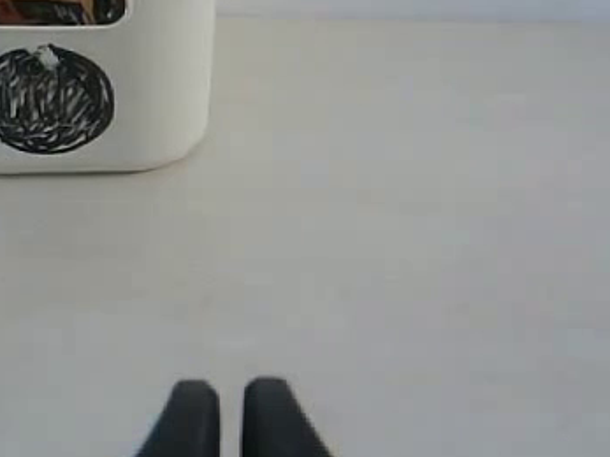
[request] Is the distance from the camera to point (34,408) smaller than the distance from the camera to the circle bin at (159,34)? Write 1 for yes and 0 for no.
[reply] 1
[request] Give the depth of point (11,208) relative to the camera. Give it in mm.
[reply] roughly 450 mm
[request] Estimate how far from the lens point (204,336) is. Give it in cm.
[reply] roughly 38.2 cm
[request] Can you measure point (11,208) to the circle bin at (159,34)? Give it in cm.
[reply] roughly 12.2 cm
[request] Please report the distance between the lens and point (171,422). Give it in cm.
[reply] roughly 10.0 cm
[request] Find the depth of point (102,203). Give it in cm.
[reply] roughly 46.0 cm
